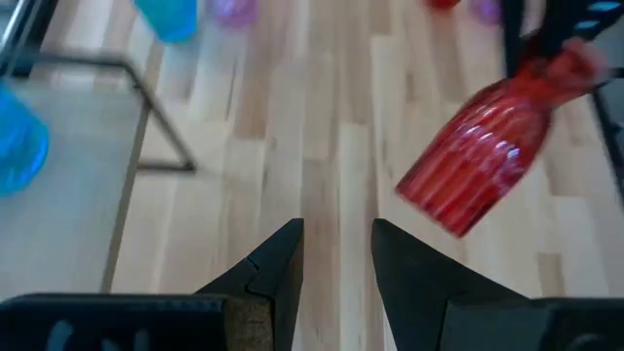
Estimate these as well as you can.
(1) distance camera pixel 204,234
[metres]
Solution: 0.326m from the camera.
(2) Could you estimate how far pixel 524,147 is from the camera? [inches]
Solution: Roughly 5.8in from the viewpoint.
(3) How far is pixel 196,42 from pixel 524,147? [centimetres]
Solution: About 39.1cm.
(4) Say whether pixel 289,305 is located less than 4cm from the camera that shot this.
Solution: no
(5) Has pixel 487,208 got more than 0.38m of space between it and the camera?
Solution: no
